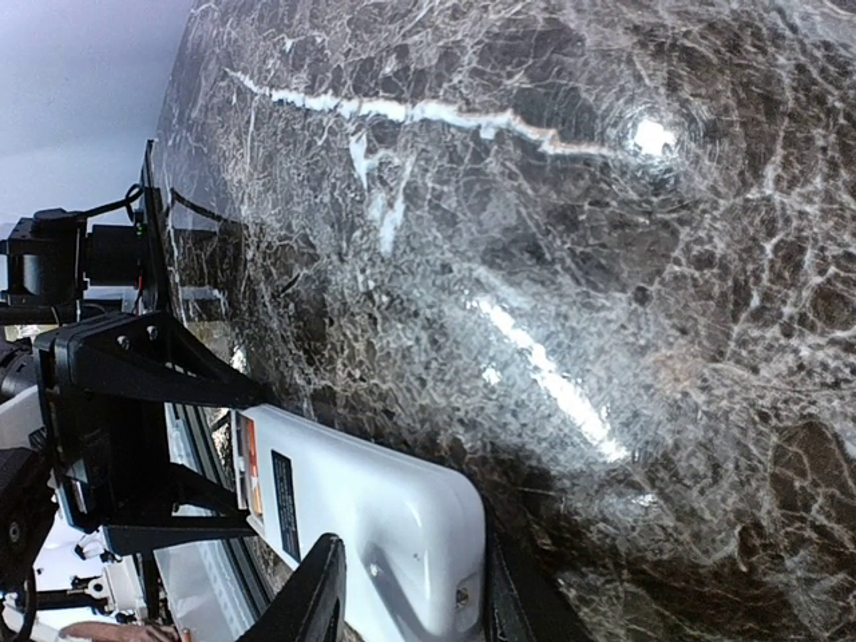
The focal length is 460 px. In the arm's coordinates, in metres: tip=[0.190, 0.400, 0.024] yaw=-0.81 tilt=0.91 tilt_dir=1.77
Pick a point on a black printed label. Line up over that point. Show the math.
Black printed label: pixel (284, 480)
Going straight down, the gripper lands at: (417, 554)
Gap right in the image ~ -0.058 m
Gap up in the image ~ 0.003 m
Image right, in the arm's axes = (cos(yaw), sin(yaw)) = (cos(-0.81), sin(-0.81)) = (0.689, -0.724)
Image up, in the arm's axes = (-sin(yaw), cos(yaw)) = (0.724, 0.689)
Move = gap right * image right + gap up * image up = -0.058 * (0.689, -0.724) + 0.003 * (0.724, 0.689) = (-0.038, 0.044) m
Target = tip + move = (0.190, 0.400) + (-0.038, 0.044) = (0.152, 0.444) m
Distance to move = sqrt((-0.038)**2 + 0.044**2) = 0.058 m
Lined up already (within 0.02 m)? 0.058 >= 0.02, so no
